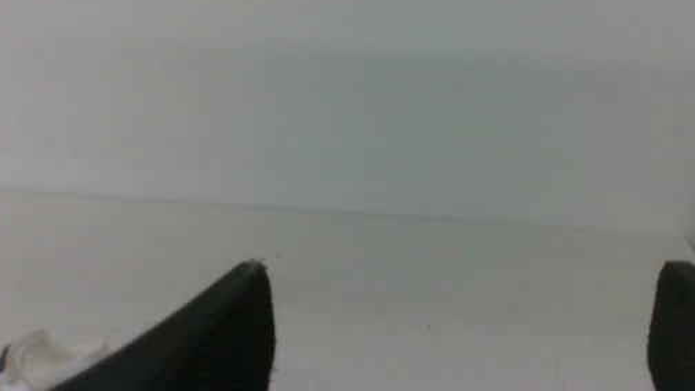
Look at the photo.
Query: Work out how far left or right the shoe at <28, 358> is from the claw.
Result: Best guess: 28.0 centimetres to the left.
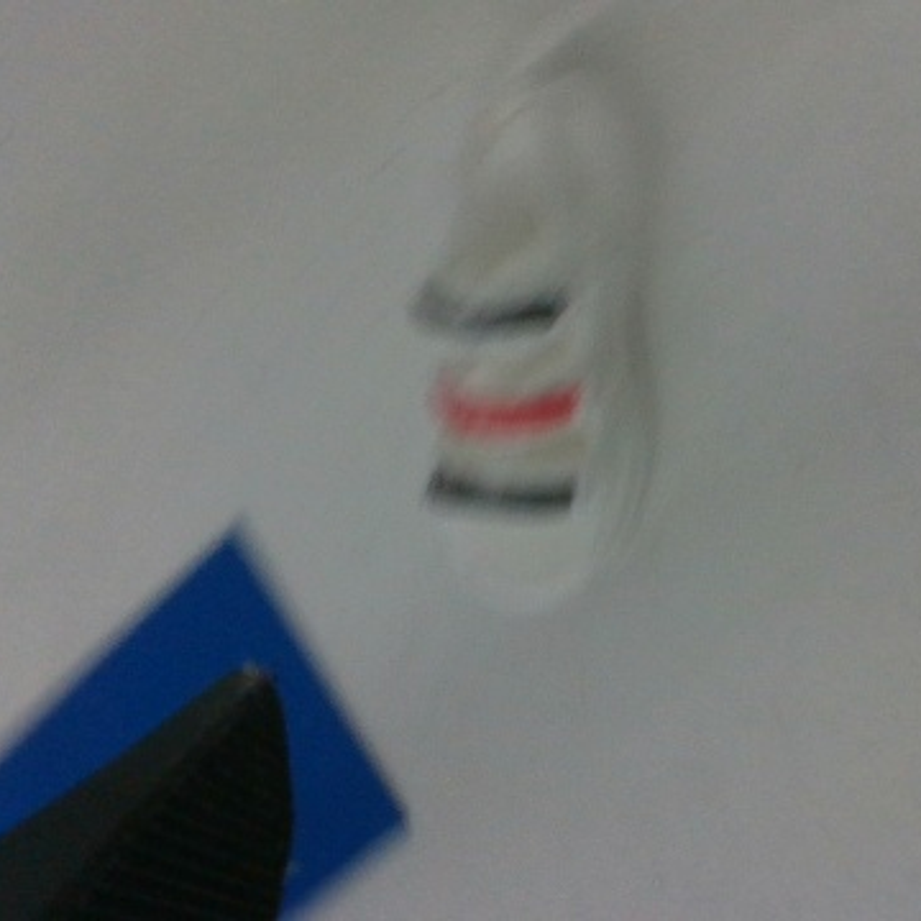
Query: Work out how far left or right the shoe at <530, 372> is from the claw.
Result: Best guess: 1.5 centimetres to the left.
